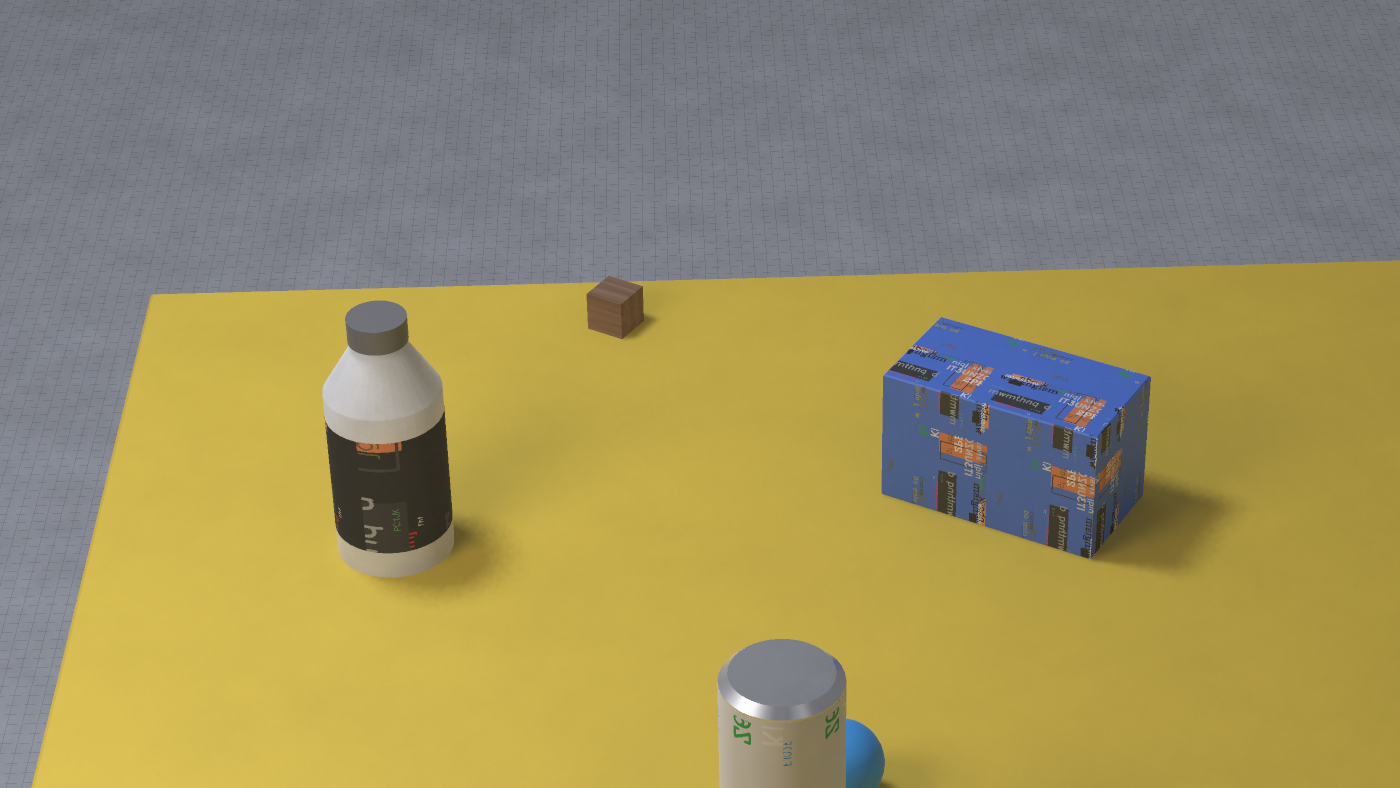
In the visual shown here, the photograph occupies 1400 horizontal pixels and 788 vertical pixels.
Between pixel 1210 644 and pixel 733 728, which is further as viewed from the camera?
pixel 1210 644

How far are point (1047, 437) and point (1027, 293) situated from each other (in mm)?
254

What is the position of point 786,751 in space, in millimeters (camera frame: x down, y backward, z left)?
(146, -1287, -35)

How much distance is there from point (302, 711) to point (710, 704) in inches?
7.61

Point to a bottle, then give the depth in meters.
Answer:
[387,448], 1.542 meters

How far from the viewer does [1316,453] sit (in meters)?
1.66

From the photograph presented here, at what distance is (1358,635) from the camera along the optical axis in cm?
152.9

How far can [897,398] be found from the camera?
5.246 ft

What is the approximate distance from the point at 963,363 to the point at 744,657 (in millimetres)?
341

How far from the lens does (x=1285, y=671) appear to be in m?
1.51

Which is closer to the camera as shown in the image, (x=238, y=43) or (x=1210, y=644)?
(x=1210, y=644)

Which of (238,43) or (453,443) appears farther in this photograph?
(238,43)

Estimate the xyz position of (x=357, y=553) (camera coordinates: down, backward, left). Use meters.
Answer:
(0.080, -1.583, 0.172)

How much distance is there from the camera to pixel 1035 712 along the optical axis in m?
1.49

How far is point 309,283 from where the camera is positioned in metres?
3.05

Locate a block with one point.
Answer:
(615, 307)

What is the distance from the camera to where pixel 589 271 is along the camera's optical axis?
3.06 m

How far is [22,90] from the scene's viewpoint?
3.40 m

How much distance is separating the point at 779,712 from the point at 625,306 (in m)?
0.52
